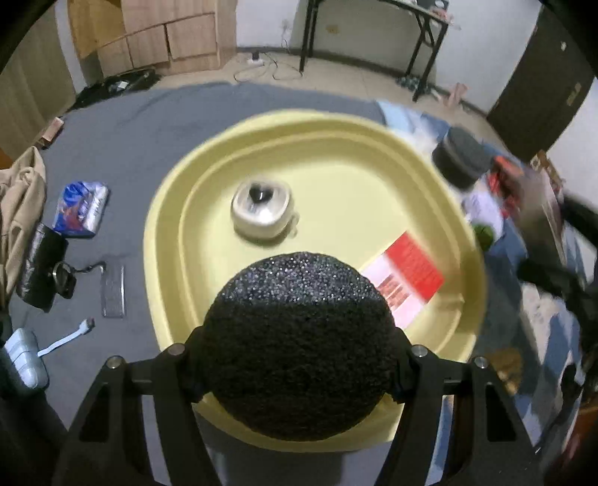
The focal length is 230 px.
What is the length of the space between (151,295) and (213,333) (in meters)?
0.091

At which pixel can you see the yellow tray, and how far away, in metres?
(168, 209), 0.152 metres

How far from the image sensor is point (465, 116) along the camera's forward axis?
4.358 ft

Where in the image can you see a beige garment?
[19,198]

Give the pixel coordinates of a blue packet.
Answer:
(80, 209)

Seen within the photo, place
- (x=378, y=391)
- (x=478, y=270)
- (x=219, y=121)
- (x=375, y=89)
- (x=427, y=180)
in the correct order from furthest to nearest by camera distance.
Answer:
(x=375, y=89)
(x=219, y=121)
(x=427, y=180)
(x=478, y=270)
(x=378, y=391)

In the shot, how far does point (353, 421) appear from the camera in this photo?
6.3 centimetres

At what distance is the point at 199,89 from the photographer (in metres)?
0.257

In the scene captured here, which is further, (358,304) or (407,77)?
(407,77)

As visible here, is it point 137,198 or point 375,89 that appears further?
point 375,89

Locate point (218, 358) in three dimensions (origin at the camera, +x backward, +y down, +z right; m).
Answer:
(-0.065, 0.037, -0.025)

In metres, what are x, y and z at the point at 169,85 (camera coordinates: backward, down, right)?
(-1.079, -1.063, -0.836)

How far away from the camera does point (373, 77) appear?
1.305m

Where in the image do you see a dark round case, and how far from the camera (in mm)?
(462, 157), 180 mm

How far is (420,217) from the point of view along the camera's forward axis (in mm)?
187

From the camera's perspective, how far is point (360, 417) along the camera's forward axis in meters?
0.063

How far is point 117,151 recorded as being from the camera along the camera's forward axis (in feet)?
0.678

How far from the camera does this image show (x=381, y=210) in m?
0.197

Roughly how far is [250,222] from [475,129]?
207.6 cm

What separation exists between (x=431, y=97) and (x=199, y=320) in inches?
81.40

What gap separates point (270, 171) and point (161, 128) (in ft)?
0.546

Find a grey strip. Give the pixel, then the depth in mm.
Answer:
[112, 286], 155 mm

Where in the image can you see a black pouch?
(41, 265)
